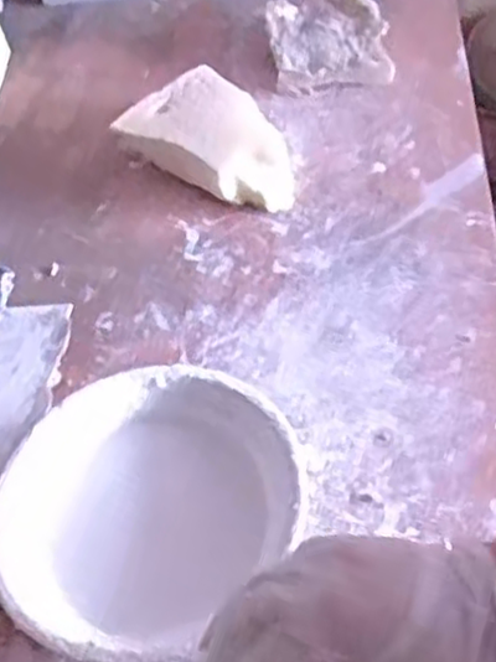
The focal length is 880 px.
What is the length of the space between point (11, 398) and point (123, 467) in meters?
0.12

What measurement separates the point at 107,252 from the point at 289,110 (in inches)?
8.34

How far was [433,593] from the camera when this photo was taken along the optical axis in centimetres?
34.5

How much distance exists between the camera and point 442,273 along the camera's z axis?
639mm

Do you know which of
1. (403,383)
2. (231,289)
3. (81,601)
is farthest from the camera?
(231,289)

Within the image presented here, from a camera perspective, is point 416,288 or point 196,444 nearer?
point 196,444

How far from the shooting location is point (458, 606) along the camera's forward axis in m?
0.34

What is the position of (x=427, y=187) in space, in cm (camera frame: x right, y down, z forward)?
(14.4, -11.5, 69.1)

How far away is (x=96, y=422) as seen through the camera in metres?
0.54

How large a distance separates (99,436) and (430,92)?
1.389 feet

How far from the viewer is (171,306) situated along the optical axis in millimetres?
650

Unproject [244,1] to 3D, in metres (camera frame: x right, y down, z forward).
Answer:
(-0.003, -0.338, 0.894)

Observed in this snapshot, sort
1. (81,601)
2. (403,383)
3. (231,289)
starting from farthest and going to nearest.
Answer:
(231,289) → (403,383) → (81,601)

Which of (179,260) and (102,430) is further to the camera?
(179,260)

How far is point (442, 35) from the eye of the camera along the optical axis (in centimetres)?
82.0

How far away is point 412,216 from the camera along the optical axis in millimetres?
680

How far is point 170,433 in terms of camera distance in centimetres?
54.8

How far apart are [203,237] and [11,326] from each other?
0.16m

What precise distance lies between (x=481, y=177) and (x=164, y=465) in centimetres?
34.4

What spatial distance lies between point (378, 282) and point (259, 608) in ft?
1.14

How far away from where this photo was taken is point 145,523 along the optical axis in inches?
21.09

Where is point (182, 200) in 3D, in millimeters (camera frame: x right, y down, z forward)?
(-52, -106, 715)

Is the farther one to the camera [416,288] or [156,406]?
[416,288]
